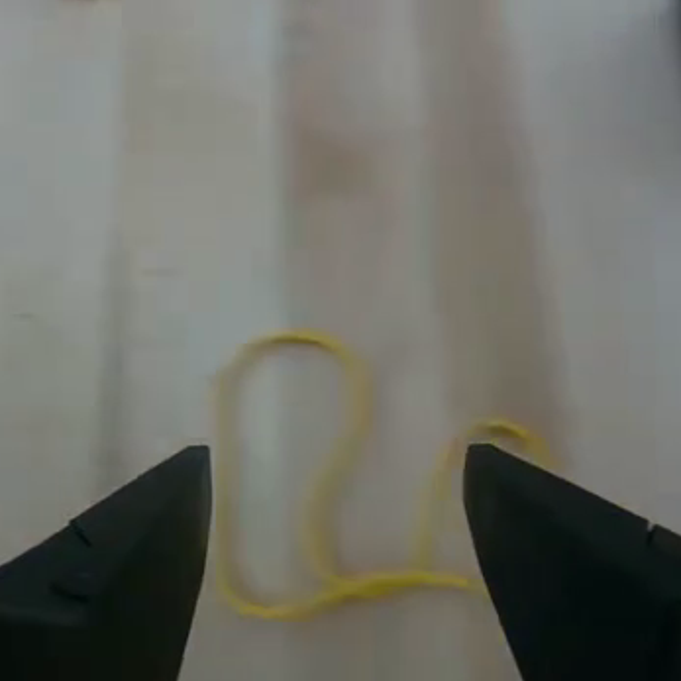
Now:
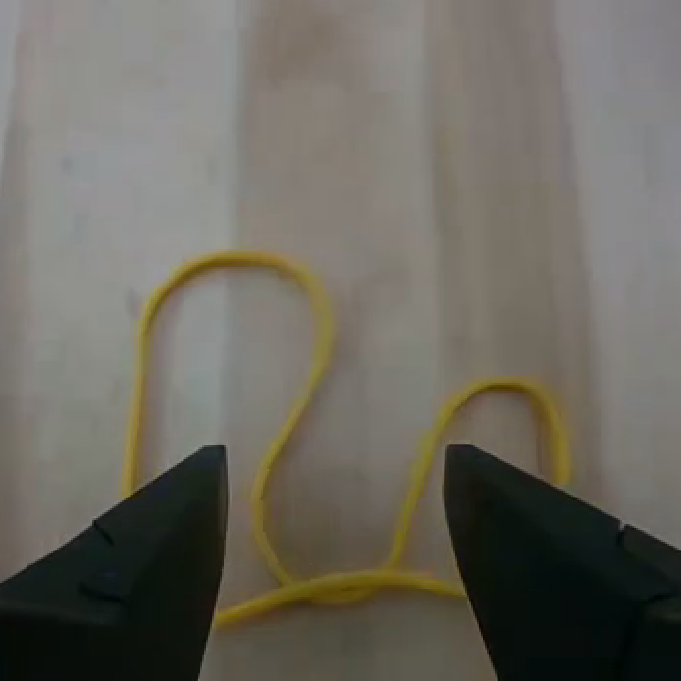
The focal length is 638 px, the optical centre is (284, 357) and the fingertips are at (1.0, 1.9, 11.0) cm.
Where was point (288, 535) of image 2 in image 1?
[338, 548]
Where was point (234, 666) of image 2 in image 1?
[298, 648]
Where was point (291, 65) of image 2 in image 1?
[322, 185]
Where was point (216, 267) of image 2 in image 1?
[273, 346]
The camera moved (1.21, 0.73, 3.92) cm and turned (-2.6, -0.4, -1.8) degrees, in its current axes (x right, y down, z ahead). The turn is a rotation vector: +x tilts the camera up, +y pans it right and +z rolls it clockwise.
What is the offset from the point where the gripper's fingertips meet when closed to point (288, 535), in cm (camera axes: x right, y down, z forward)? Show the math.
Match in image 1: (338, 548)
Lens distortion: small
Corrected for the turn = (338, 548) rotated by (2.6, 0.4, 1.8) degrees = (336, 519)
Shift in x = 336 - 288 = 48 px
Pixels from centre = 336 - 284 = 52 px
Depth = (focal length * move right - pixels from centre * move ahead) / shift = (638 * 1.21 - 52 * 3.92) / 48 = (771.98 - 203.84) / 48 = 568.14 / 48 = 11.8 cm
Right of the camera = (x - centre x) * depth / focal length = (288 - 284) * 11.8 / 638 = 0.1 cm
Down from the camera = (y - centre y) * depth / focal length = (535 - 357) * 11.8 / 638 = 3.3 cm
Offset = (right, down, depth) - fingertips = (0.1, 3.3, 11.8) - (1.0, 1.9, 11.0) = (-0.9, 1.4, 0.8) cm
Between the fingers? maybe
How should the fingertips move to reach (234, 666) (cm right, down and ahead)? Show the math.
Match in image 1: (298, 648)
Lens distortion: small
Corrected for the turn = (298, 648) rotated by (2.6, 0.4, 1.8) degrees = (294, 614)
Shift in x = 294 - 234 = 60 px
Pixels from centre = 294 - 284 = 10 px
Depth = (focal length * move right - pixels from centre * move ahead) / shift = (638 * 1.21 - 10 * 3.92) / 60 = (771.98 - 39.2) / 60 = 732.78 / 60 = 12.2 cm
Right of the camera = (x - centre x) * depth / focal length = (234 - 284) * 12.2 / 638 = -1.0 cm
Down from the camera = (y - centre y) * depth / focal length = (666 - 357) * 12.2 / 638 = 5.9 cm
Offset = (right, down, depth) - fingertips = (-1.0, 5.9, 12.2) - (1.0, 1.9, 11.0) = (-2.0, 4.0, 1.2) cm
Between the fingers? no
